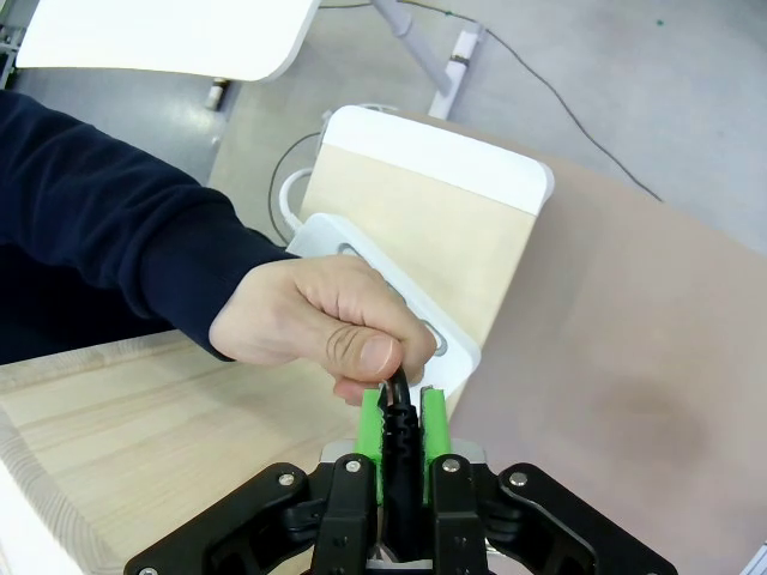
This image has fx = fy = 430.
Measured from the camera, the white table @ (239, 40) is 48.6 cm away.
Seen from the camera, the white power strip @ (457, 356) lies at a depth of 30.9 cm.
